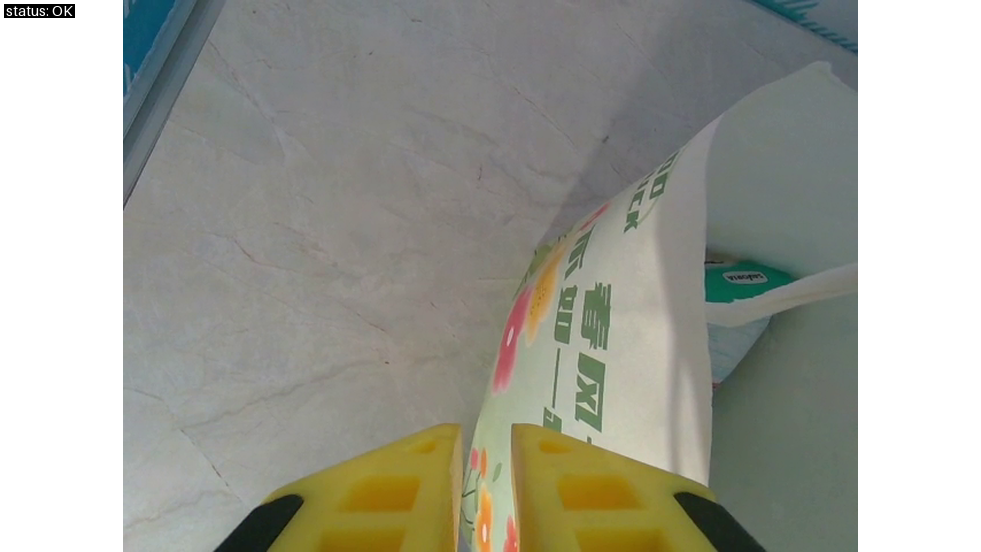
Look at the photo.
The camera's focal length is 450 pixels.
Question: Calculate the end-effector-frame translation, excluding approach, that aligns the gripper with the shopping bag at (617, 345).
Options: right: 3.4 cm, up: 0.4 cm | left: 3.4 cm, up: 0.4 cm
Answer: right: 3.4 cm, up: 0.4 cm

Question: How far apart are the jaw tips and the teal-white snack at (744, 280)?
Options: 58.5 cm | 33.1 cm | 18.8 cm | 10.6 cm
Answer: 18.8 cm

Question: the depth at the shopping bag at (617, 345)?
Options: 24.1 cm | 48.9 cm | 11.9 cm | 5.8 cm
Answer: 11.9 cm

